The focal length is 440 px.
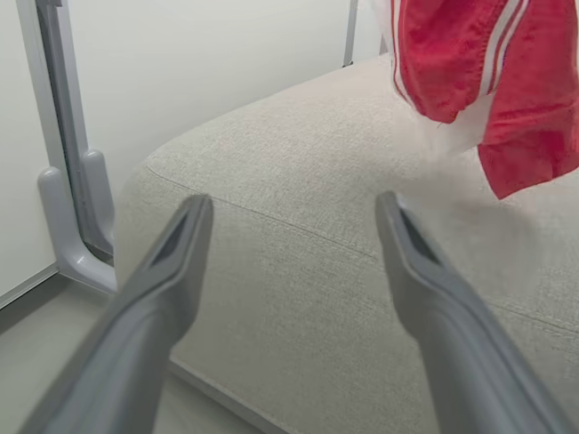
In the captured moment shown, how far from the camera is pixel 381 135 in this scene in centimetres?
48.6

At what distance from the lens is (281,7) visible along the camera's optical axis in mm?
1066

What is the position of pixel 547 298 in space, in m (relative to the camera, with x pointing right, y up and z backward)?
(0.184, -0.058, -0.305)

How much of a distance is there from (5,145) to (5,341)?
31.2 cm

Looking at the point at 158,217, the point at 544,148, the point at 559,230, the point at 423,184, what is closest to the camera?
the point at 544,148

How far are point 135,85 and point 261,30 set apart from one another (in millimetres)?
400

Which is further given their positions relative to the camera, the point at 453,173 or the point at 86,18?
the point at 86,18

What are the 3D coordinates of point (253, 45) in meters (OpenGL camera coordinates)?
(-0.087, 0.415, -1.021)

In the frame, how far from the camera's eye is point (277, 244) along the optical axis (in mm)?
386

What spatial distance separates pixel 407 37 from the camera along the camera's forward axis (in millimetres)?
288

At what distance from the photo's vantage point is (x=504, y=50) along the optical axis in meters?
0.280

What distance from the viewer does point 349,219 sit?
37.4 centimetres

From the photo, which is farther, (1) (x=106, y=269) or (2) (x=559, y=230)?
(1) (x=106, y=269)

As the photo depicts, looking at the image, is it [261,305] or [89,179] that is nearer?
[261,305]

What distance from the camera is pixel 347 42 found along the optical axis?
150.0 cm

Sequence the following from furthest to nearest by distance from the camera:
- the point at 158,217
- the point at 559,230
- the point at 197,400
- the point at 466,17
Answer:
the point at 197,400, the point at 158,217, the point at 559,230, the point at 466,17

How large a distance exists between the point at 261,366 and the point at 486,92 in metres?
0.319

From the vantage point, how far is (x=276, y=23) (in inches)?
42.12

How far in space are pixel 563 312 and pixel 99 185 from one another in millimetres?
702

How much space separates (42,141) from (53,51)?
0.438 feet

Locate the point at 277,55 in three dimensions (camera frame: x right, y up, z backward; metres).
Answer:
(-0.029, 0.432, -1.128)

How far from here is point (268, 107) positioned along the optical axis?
1.967 ft

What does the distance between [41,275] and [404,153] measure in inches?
24.01
